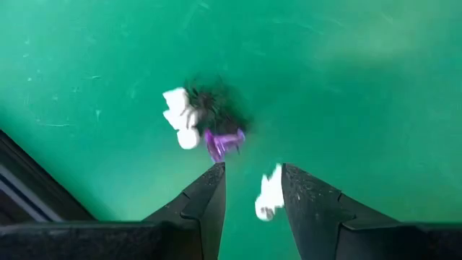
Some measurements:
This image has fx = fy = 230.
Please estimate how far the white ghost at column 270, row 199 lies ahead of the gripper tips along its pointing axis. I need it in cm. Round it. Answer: Estimated 4 centimetres.
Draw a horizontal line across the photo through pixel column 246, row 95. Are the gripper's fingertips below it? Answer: Yes.
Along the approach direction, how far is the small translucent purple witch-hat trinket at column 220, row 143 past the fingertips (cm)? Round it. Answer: 3 centimetres ahead.
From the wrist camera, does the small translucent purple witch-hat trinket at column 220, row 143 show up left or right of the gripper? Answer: I'm going with left.
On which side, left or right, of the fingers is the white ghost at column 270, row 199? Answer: The answer is right.
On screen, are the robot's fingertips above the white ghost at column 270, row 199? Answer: Yes.
